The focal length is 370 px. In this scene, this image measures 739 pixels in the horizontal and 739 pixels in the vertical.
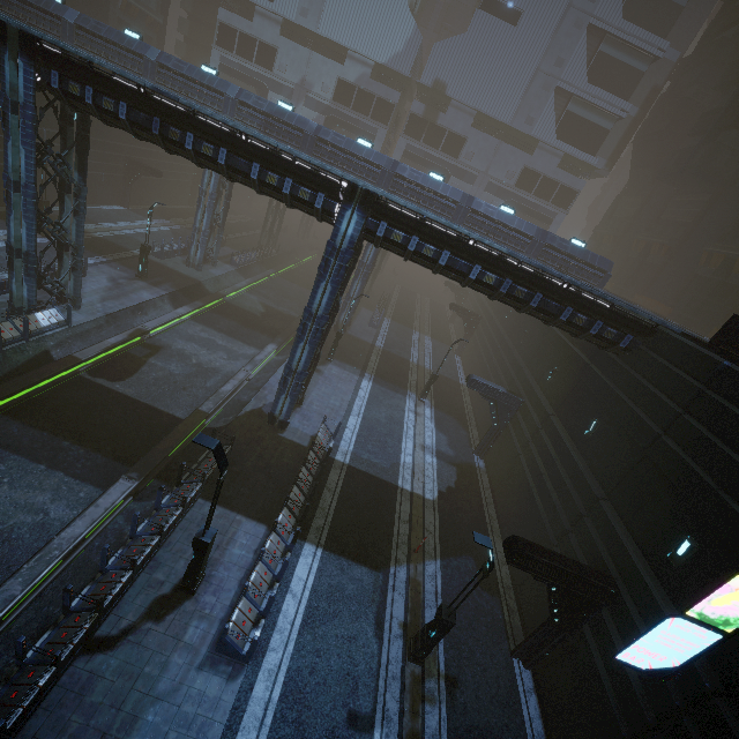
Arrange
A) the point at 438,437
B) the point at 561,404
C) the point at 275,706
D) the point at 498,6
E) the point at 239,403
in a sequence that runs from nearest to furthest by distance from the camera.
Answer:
1. the point at 275,706
2. the point at 561,404
3. the point at 239,403
4. the point at 438,437
5. the point at 498,6

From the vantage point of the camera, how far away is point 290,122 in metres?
26.0

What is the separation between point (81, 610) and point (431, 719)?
10.2 meters

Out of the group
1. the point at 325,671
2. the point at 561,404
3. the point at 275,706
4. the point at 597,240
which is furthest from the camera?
the point at 597,240

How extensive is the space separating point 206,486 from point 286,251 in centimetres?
4100

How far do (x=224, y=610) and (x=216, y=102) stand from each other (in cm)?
3075

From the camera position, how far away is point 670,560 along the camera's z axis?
10500mm

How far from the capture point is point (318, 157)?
27094 millimetres

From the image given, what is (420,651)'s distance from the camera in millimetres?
11711

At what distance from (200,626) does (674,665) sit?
1225cm

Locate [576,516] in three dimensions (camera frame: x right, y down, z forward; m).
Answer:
(8.04, 5.71, 14.33)

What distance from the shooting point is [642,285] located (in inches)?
1586

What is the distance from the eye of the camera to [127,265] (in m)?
27.9

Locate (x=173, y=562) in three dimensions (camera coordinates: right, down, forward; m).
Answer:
(-6.21, 6.13, 11.72)

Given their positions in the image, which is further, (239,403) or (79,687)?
(239,403)

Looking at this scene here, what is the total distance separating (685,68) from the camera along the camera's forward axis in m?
43.8

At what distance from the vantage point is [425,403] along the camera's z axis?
27891mm

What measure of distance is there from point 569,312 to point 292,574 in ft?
46.8

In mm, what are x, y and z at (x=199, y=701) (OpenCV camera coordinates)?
(-4267, 8318, 9258)

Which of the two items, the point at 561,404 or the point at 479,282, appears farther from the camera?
the point at 561,404

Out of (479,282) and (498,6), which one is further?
(498,6)

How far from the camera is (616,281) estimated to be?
4541cm

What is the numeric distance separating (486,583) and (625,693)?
620 centimetres
